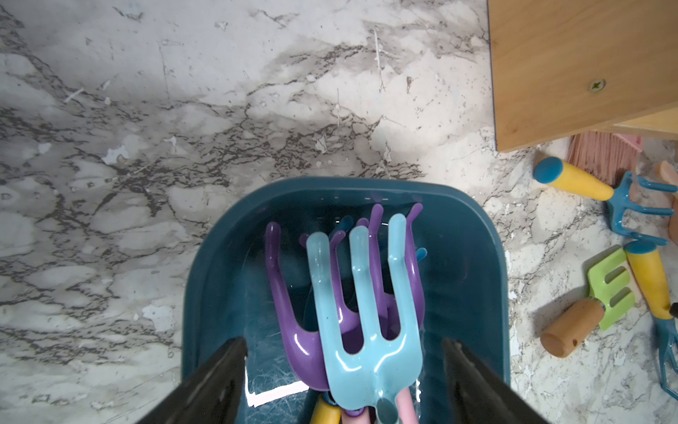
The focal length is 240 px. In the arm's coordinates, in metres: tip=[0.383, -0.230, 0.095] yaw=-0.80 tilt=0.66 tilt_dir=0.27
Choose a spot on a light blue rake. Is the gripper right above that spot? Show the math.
Light blue rake: at (367, 330)
Going straight down, the gripper lands at: (328, 333)
Offset right in the image ≈ 0.020 m
Offset up in the image ≈ 0.000 m
Image right, in the arm's axes = (cos(yaw), sin(yaw)) = (cos(-0.80), sin(-0.80)) = (0.697, -0.717)
Image up, in the arm's axes = (-sin(yaw), cos(yaw)) = (0.717, 0.697)
Move = offset right × image right + offset up × image up = 0.020 × (0.697, -0.717) + 0.000 × (0.717, 0.697) = (0.014, -0.014) m
New position = tip + move = (0.383, -0.230) + (0.014, -0.014) = (0.397, -0.244) m
Length of the move = √(0.014² + (-0.014)²) = 0.01980 m
Lined up (within 0.02 m)? 0.01980 < 0.02, so yes
